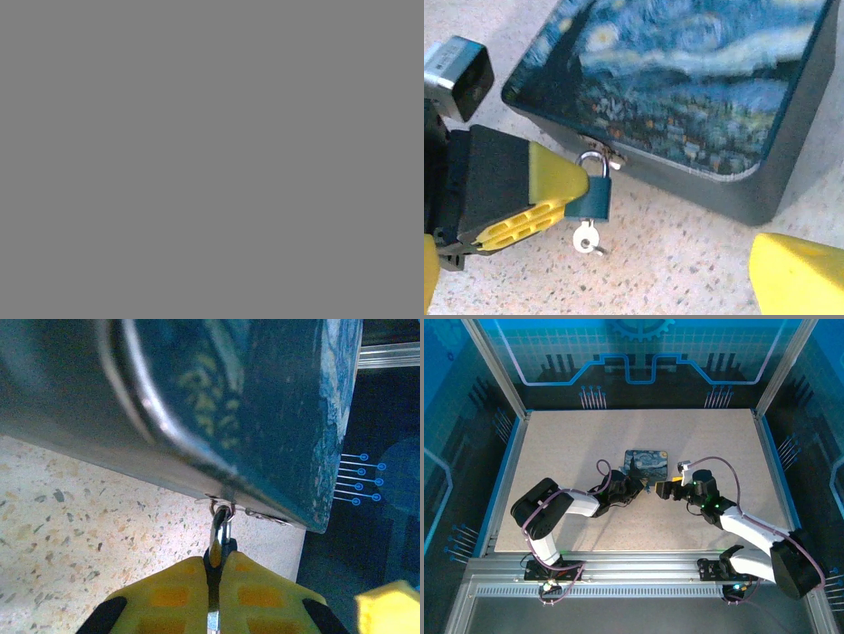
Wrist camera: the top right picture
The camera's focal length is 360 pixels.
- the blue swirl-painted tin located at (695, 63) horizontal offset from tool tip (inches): right by 2.0
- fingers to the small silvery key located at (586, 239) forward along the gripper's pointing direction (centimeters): 8.4
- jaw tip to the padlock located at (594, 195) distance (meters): 0.103
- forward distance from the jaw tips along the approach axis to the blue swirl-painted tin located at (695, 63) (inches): 4.0
